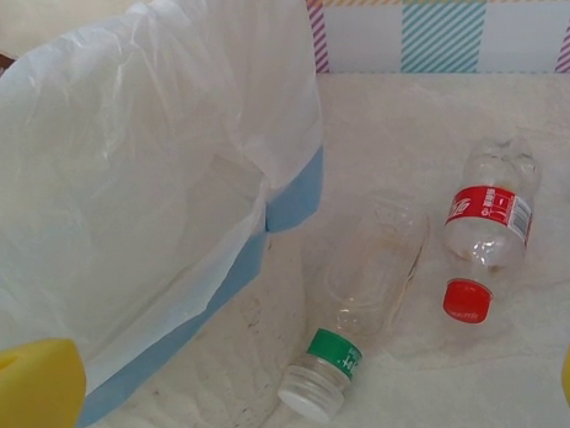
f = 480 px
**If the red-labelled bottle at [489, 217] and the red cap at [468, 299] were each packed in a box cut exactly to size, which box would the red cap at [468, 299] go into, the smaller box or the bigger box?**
the smaller box

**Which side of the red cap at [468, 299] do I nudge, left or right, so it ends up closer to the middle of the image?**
right

